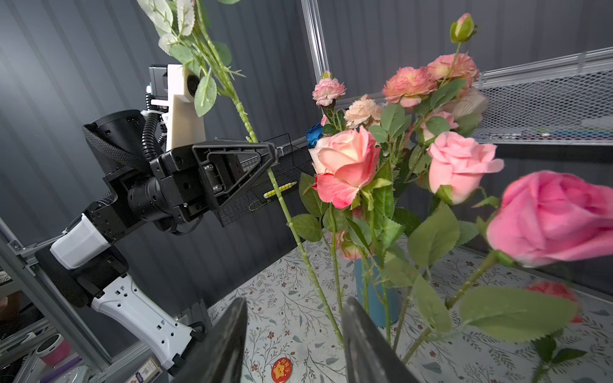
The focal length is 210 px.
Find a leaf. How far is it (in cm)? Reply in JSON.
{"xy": [514, 314], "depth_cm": 16.6}
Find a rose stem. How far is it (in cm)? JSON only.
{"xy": [224, 78], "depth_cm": 20.5}
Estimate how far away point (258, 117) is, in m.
0.778
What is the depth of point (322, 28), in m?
0.820
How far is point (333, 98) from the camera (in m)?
0.480
